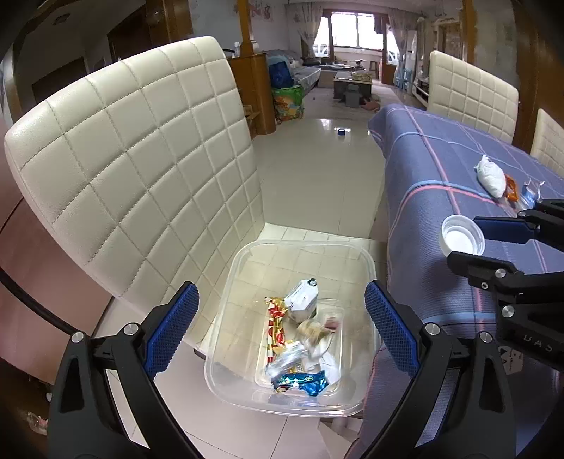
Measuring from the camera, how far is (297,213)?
1.313 m

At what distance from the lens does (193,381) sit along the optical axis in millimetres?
694

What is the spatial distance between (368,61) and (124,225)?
20.558ft

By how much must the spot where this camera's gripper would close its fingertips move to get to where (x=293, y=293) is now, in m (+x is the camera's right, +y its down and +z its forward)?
(0.020, 0.077, 0.223)

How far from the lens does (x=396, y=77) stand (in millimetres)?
3860

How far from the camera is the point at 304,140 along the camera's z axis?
196.9 centimetres

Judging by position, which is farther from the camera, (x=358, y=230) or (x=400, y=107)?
(x=358, y=230)

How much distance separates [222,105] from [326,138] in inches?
72.73

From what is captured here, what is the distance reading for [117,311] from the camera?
3.021 feet

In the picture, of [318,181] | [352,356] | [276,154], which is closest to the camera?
[352,356]

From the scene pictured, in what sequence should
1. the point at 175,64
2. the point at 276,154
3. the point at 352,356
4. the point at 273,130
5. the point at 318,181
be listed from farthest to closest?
the point at 273,130 → the point at 276,154 → the point at 318,181 → the point at 352,356 → the point at 175,64

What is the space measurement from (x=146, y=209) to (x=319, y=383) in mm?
367

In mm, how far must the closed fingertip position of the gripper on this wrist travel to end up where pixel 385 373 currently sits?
138

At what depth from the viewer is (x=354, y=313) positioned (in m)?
0.388

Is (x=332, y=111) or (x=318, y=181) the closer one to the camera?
(x=318, y=181)

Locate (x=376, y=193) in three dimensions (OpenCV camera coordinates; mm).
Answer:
(649, -228, 1379)

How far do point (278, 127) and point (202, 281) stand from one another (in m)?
2.232

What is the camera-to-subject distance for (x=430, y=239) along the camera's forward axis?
0.175 m

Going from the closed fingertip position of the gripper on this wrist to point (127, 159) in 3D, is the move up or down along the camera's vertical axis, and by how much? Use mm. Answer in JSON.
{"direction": "up", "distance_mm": 116}

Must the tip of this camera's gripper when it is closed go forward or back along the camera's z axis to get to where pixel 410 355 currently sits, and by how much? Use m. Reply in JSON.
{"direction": "back", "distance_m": 0.071}

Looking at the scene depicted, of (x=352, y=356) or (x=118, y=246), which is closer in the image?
(x=118, y=246)

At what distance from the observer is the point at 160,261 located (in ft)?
0.898

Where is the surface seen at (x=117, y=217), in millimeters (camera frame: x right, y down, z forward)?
(-190, -11, 201)

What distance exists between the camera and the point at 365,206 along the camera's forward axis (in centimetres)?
130.7

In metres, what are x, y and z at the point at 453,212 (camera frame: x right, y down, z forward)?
(0.188, -0.016, 0.183)

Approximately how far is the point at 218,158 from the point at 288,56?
502.2 centimetres

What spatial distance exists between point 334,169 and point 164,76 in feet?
4.978
